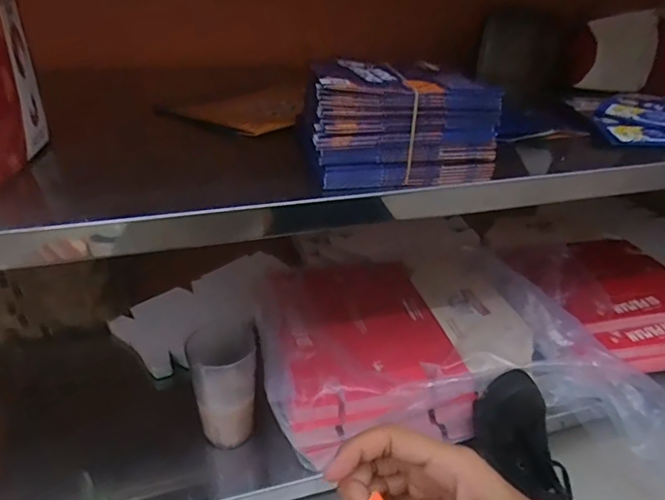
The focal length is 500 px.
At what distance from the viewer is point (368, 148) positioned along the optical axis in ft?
1.405

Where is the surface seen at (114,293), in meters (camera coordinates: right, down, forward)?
(-0.355, 0.071, 0.818)

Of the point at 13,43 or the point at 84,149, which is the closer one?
the point at 13,43

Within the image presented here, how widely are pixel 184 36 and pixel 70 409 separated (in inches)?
24.33

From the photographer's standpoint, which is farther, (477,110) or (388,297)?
(388,297)

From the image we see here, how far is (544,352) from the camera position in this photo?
28.83 inches

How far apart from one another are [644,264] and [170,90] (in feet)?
2.575

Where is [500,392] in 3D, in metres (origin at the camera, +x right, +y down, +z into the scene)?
(0.207, 0.175, 0.613)

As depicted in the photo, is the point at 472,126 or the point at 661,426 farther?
the point at 661,426

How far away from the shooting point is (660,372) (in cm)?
77.9

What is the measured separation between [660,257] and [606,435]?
0.765 m

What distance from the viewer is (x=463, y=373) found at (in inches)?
24.51

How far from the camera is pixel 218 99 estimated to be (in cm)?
63.7

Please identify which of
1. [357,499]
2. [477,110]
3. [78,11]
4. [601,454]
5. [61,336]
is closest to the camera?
[357,499]

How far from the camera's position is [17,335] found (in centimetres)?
78.8

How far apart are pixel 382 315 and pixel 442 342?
0.098 meters

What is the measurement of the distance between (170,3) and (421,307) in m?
0.515

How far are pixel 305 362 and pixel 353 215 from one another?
32.5 cm

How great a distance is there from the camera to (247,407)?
2.010ft

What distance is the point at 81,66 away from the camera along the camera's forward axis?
0.567 meters

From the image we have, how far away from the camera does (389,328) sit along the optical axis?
2.280 ft

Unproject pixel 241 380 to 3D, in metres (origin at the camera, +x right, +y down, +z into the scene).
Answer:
(-0.109, 0.156, 0.598)

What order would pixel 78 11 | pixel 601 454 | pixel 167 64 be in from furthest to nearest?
pixel 601 454
pixel 167 64
pixel 78 11
